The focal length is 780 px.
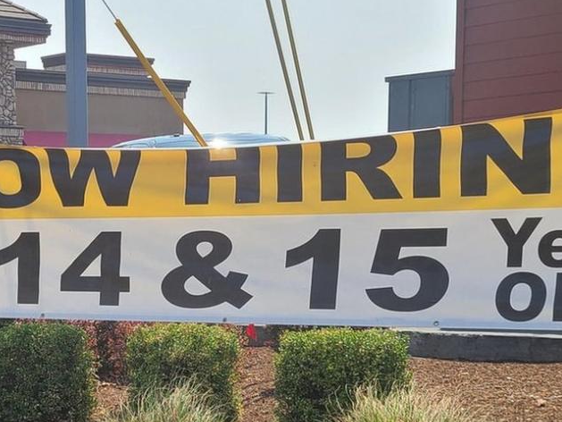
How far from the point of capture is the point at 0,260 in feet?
16.7

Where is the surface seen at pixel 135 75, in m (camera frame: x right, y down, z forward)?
(-5.06, -4.71, 27.10)

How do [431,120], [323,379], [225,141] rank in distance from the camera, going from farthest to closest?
[225,141]
[431,120]
[323,379]

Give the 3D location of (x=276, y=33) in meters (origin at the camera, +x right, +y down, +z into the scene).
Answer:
(-0.04, -1.53, 6.70)

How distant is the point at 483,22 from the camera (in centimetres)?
1029

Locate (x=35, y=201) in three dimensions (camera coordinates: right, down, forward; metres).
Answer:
(-1.59, -0.06, 5.06)

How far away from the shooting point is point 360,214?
454 cm

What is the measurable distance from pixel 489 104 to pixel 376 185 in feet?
20.7

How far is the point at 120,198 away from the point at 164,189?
0.30 metres

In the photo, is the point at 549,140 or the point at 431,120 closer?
the point at 549,140

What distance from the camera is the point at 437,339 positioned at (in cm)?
749

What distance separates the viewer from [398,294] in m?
4.45

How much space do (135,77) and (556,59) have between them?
19.1 metres

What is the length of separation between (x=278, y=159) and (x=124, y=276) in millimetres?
1230

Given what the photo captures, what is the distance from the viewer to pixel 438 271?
437 centimetres

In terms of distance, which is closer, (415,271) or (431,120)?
(415,271)

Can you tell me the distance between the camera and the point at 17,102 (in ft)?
78.8

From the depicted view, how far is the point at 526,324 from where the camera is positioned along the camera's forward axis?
4.17m

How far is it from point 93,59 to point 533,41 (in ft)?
76.6

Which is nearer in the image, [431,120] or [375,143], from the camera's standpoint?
[375,143]

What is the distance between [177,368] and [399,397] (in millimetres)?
1608

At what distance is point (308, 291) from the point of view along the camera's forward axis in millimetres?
4640

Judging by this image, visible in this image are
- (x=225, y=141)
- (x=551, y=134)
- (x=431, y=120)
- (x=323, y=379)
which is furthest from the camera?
(x=225, y=141)
